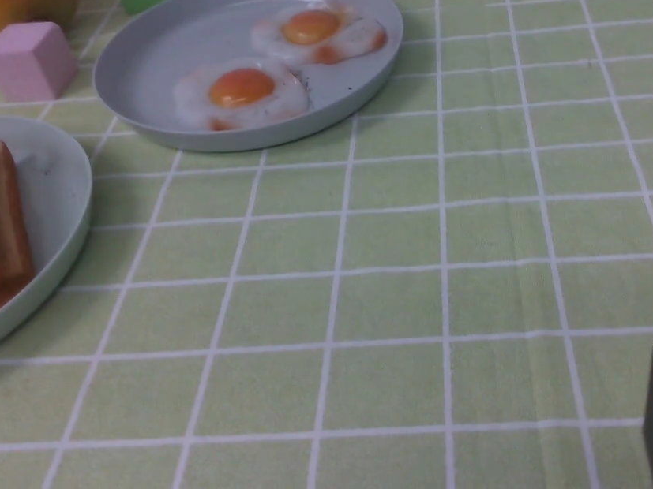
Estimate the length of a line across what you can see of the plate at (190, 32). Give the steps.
Real size ≈ 18.6 cm
Edge pixels: (98, 93), (403, 32)
Size in the image = sqrt((403 - 98)^2 + (93 - 32)^2) = 311 px
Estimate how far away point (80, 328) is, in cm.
31.1
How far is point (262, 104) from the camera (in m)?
0.411
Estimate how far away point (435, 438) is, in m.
0.258
